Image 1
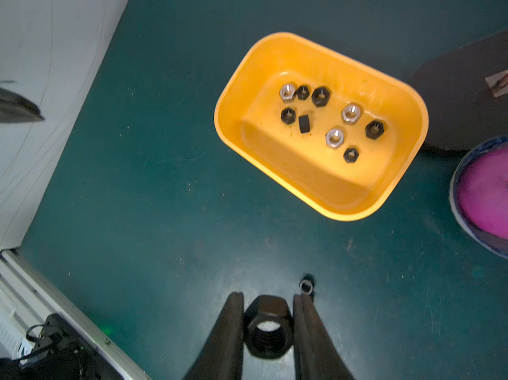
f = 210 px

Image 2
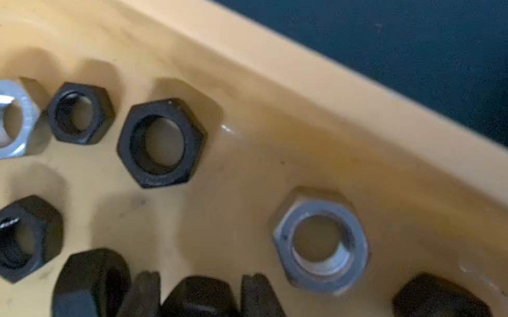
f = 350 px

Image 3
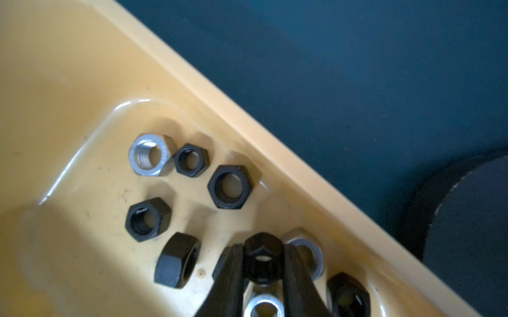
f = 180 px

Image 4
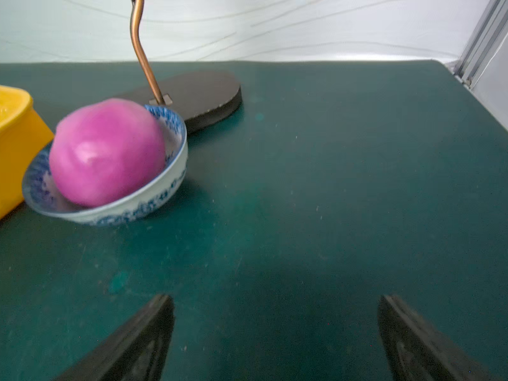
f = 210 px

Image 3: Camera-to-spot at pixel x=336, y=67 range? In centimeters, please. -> Close to 12.0 centimetres.
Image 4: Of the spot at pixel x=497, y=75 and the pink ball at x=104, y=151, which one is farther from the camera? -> The spot at pixel x=497, y=75 is deeper.
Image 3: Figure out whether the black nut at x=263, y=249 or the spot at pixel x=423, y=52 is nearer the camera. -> Should be the black nut at x=263, y=249.
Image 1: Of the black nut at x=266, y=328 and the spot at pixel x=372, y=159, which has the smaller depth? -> Closer: the black nut at x=266, y=328
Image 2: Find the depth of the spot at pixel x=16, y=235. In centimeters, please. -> That's 10.7 centimetres.
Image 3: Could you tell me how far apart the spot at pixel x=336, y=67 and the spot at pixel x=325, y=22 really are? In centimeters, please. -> About 3.2 centimetres, straight-line.
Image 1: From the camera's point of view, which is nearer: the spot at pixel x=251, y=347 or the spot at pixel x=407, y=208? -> The spot at pixel x=251, y=347, I think.
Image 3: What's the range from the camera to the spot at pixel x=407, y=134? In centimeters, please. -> The depth is 11.3 centimetres.
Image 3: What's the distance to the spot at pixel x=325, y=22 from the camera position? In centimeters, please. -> 12.4 centimetres or so.
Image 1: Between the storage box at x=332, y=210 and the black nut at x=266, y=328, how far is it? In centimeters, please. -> About 18.7 centimetres apart.
